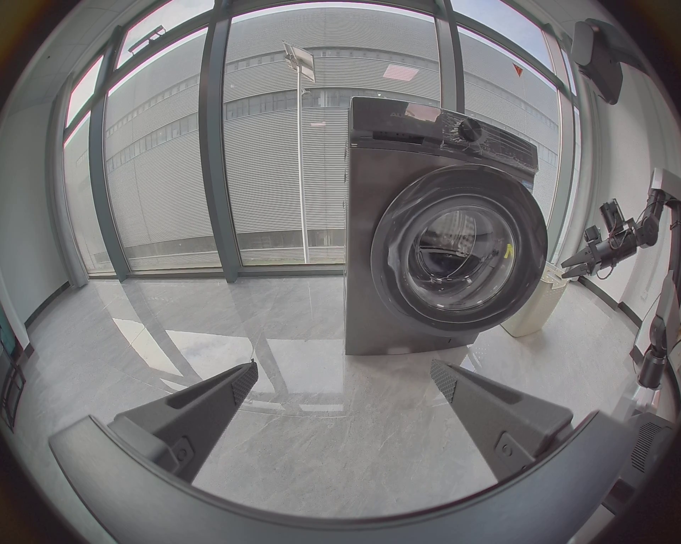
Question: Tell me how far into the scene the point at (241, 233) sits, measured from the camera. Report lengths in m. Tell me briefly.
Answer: I'd estimate 1.201 meters.

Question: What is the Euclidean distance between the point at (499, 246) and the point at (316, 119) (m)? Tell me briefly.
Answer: I get 1.115 meters.

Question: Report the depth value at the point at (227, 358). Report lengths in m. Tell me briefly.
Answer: I'd estimate 0.657 meters.

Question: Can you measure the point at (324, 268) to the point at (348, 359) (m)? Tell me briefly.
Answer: 0.727 meters or so.

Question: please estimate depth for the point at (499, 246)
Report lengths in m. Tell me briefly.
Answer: Approximately 0.470 meters.

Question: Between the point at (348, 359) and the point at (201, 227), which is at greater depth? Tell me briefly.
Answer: It's the point at (201, 227).

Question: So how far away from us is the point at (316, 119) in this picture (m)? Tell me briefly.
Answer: Looks like 0.882 meters.

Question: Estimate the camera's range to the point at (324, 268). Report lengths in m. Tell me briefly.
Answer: The camera is 1.296 meters from the point at (324, 268).

